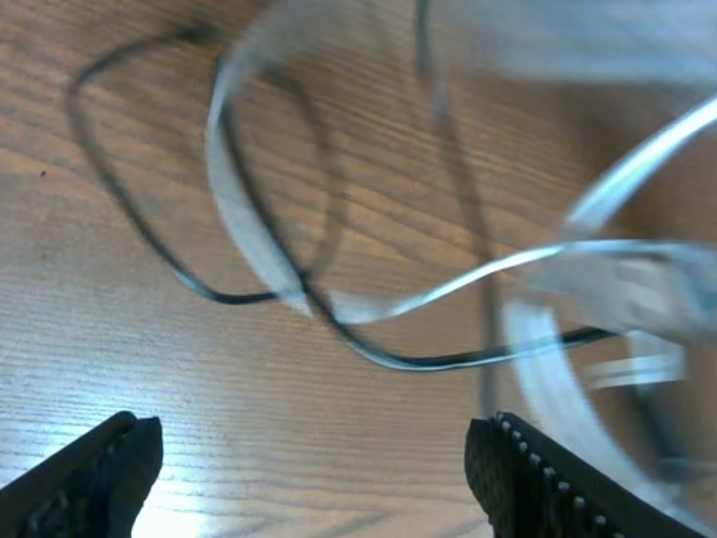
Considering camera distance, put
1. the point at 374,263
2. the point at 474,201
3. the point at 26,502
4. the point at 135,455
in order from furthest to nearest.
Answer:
the point at 474,201, the point at 374,263, the point at 135,455, the point at 26,502

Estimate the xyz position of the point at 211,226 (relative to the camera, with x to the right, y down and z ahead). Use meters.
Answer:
(-0.087, -0.025, 0.279)

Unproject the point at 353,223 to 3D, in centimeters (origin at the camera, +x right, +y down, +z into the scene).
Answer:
(-0.4, -3.0, 32.0)

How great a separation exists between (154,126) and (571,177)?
0.319 metres

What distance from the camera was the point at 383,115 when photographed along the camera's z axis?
0.325 meters

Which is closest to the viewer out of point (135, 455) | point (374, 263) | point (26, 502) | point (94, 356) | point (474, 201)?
point (26, 502)

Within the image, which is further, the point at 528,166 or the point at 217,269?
the point at 528,166

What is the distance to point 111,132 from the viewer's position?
0.251 metres

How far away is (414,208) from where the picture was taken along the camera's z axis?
1.119 feet

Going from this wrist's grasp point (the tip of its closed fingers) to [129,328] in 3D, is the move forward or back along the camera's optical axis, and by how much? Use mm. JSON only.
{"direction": "forward", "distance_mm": 167}

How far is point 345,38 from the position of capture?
1.014 ft

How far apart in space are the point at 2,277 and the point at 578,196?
408 millimetres

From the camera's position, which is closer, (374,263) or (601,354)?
(374,263)

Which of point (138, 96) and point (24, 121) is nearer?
point (24, 121)

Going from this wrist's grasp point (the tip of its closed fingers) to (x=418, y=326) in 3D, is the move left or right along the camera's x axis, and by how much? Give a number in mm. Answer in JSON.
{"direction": "right", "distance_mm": 51}

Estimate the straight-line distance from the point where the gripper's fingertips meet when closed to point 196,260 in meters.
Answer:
0.205

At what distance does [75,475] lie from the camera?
0.067 m

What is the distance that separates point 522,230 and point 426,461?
18.8cm

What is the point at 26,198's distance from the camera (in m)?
0.235

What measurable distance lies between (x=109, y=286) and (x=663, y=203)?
1.520 ft

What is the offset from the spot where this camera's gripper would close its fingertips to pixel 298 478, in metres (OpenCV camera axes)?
(-0.031, 0.104, 0.221)

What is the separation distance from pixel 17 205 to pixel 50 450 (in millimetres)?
132

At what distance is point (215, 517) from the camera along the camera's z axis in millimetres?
293

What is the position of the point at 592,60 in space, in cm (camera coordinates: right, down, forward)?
(18.8, -16.9, 40.7)

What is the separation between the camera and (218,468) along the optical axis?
291 mm

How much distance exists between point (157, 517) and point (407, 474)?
0.172 m

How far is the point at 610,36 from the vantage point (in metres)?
0.415
